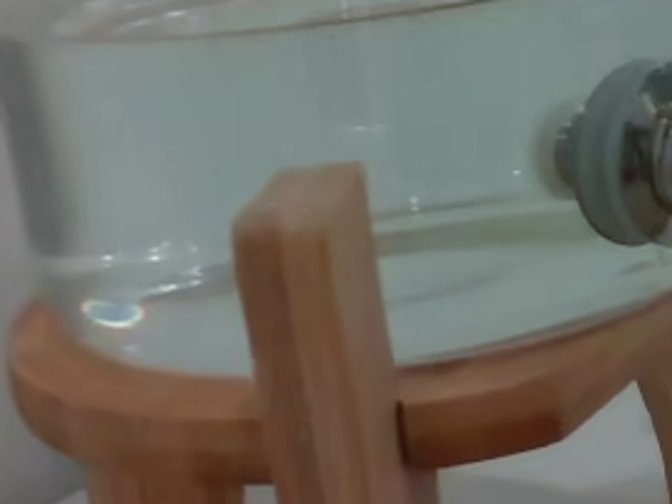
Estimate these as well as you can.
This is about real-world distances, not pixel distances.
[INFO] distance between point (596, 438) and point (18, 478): 178 mm.
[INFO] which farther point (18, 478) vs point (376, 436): Point (18, 478).
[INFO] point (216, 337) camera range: 263 mm.
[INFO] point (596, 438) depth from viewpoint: 457 mm.
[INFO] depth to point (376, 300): 239 mm.
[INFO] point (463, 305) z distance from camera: 256 mm.
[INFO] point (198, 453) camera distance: 251 mm.
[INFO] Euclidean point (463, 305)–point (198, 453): 50 mm.
